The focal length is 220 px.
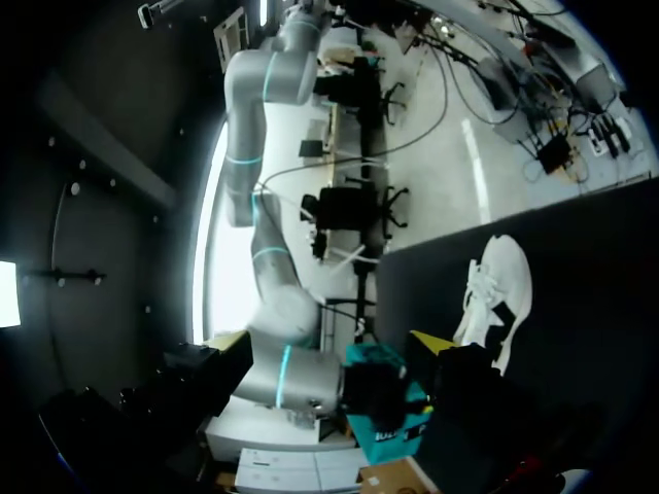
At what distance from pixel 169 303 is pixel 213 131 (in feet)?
9.595

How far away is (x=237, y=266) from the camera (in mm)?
3047

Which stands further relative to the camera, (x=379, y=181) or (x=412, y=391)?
(x=379, y=181)

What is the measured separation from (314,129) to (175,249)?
3061 millimetres

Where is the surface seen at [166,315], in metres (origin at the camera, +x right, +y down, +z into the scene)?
(-2.509, 0.943, 2.507)

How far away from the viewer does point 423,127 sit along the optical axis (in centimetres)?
178.9

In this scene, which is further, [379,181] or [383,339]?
[379,181]

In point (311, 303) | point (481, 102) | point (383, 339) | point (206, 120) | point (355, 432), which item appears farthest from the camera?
point (206, 120)

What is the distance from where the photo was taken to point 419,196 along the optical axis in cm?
194.6

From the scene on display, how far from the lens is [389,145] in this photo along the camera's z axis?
2.646 m

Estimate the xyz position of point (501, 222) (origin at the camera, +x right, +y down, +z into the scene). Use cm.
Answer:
(33.2, -6.0, 32.5)

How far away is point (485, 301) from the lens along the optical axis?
28.1cm

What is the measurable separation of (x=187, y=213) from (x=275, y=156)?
1686 mm

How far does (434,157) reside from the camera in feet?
5.506

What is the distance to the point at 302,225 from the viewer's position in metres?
3.234

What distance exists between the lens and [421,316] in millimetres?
591

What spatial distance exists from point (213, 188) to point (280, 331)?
315.6 cm
